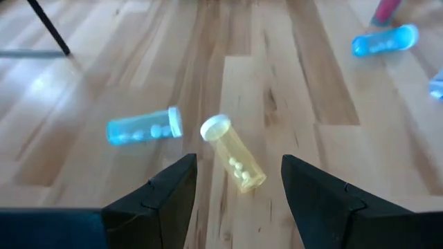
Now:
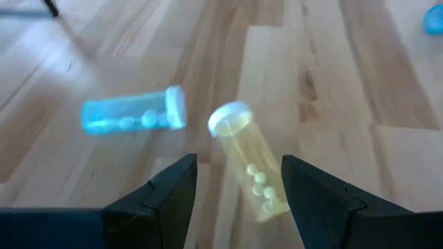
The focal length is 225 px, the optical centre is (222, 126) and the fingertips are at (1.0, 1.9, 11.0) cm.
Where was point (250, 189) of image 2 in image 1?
[232, 173]
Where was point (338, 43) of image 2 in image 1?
[292, 66]
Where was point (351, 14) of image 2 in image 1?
[302, 45]
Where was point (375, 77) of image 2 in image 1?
[318, 91]
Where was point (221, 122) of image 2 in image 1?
[210, 130]
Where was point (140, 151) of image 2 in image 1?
[151, 154]
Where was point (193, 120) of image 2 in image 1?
[188, 129]
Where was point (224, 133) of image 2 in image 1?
[212, 137]
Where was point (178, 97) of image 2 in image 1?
[177, 114]
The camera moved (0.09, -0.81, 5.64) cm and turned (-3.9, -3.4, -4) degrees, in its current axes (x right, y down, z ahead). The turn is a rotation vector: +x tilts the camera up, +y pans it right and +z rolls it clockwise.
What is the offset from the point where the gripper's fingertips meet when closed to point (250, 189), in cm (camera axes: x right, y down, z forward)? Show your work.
Same point in image 1: (232, 173)
Lens distortion: small
Without the rotation = (232, 173) rotated by (3.9, 3.4, 4) degrees = (242, 158)
Shift in y = 158 - 189 = -31 px
Pixels from centre = 158 - 126 = 32 px
Depth = (focal length * move down - pixels from centre * move ahead) / shift = (225 * (-0.81) - 32 * 5.64) / (-31) = (-182.25 - 180.48) / (-31) = -362.73 / (-31) = 11.7 cm
Right of the camera = (x - centre x) * depth / focal length = (250 - 222) * 11.7 / 225 = 1.5 cm
Down from the camera = (y - centre y) * depth / focal length = (189 - 126) * 11.7 / 225 = 3.3 cm
Offset = (right, down, depth) - fingertips = (1.5, 3.3, 11.7) - (1.0, 1.9, 11.0) = (0.5, 1.4, 0.7) cm
Between the fingers? maybe
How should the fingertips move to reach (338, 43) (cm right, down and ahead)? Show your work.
Same point in image 1: (292, 66)
Lens distortion: small
Without the rotation = (292, 66) rotated by (3.9, 3.4, 4) degrees = (313, 54)
Shift in x = 313 - 338 = -25 px
Pixels from centre = 313 - 222 = 91 px
Depth = (focal length * move right - pixels from centre * move ahead) / shift = (225 * 0.09 - 91 * 5.64) / (-25) = (20.25 - 513.24) / (-25) = -492.99 / (-25) = 19.7 cm
Right of the camera = (x - centre x) * depth / focal length = (338 - 222) * 19.7 / 225 = 10.2 cm
Down from the camera = (y - centre y) * depth / focal length = (43 - 126) * 19.7 / 225 = -7.3 cm
Offset = (right, down, depth) - fingertips = (10.2, -7.3, 19.7) - (1.0, 1.9, 11.0) = (9.2, -9.2, 8.7) cm
Between the fingers? no
